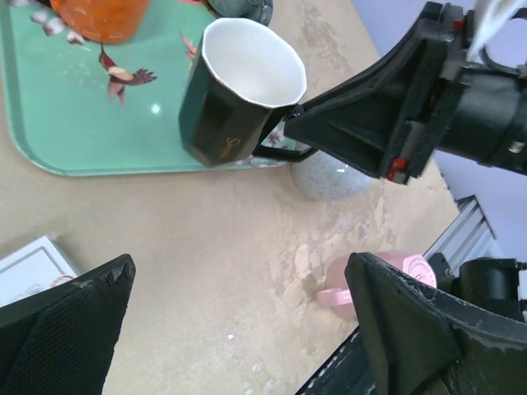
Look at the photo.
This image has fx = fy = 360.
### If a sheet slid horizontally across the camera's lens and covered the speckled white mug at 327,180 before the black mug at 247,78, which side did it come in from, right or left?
right

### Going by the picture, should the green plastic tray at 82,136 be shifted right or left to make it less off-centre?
right

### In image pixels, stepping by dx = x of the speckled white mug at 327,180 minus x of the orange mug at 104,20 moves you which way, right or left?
right

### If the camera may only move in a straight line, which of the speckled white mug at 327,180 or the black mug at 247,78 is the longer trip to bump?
the speckled white mug

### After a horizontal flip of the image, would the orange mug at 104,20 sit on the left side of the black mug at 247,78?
no

